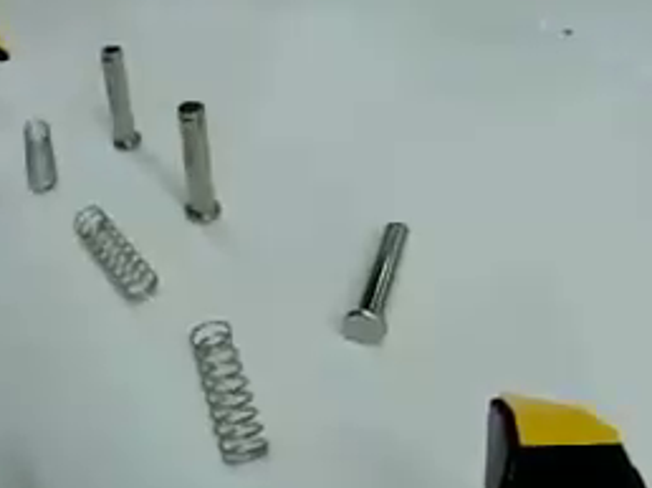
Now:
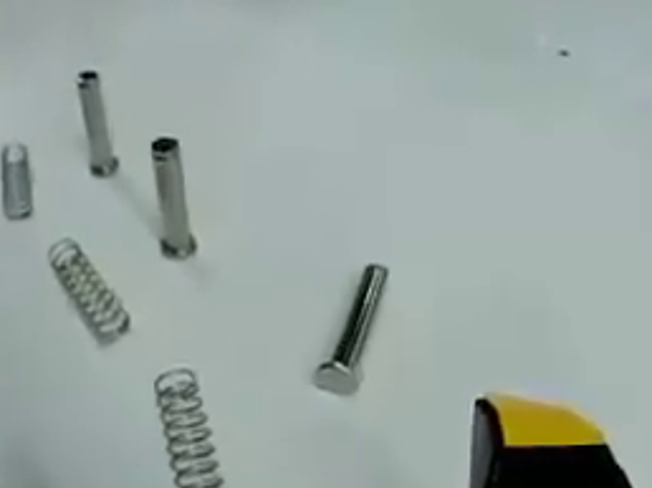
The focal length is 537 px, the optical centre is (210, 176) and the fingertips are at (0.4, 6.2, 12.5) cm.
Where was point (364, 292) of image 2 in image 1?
[385, 248]
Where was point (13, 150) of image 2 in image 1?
[36, 127]
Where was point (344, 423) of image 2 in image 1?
[370, 372]
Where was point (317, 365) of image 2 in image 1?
[344, 313]
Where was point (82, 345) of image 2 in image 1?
[110, 306]
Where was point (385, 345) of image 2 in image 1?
[406, 299]
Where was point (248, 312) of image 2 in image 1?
[274, 269]
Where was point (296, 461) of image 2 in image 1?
[328, 408]
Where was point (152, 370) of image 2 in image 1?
[186, 324]
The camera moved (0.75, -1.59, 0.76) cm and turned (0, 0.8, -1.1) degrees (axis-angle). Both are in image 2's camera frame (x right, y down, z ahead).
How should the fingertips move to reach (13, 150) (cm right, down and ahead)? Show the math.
Match in image 1: (36, 127)
Lens distortion: small
With the camera's turn undone = (36, 127) rotated by (0, -0.8, 1.1) degrees = (29, 123)
Parallax in y = 123 - 150 = -27 px
Pixels from centre = 123 - 176 = -53 px
Depth = (focal length * move down - pixels from centre * move ahead) / parallax = (537 * (-1.59) - (-53) * 0.76) / (-27) = (-853.83 - (-40.28)) / (-27) = -813.55 / (-27) = 30.1 cm
Right of the camera: about -11.6 cm
Down from the camera: about -1.5 cm
Offset = (right, down, depth) - fingertips = (-11.6, -1.5, 30.1) - (0.4, 6.2, 12.5) = (-12.0, -7.7, 17.6) cm
Between the fingers? no
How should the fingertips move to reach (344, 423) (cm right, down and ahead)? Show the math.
Match in image 1: (370, 372)
Lens distortion: too large to triangulate
Depth: about 17.3 cm
Right of the camera: about 4.8 cm
Down from the camera: about 8.8 cm
Offset = (right, down, depth) - fingertips = (4.8, 8.8, 17.3) - (0.4, 6.2, 12.5) = (4.4, 2.6, 4.8) cm
Between the fingers? no
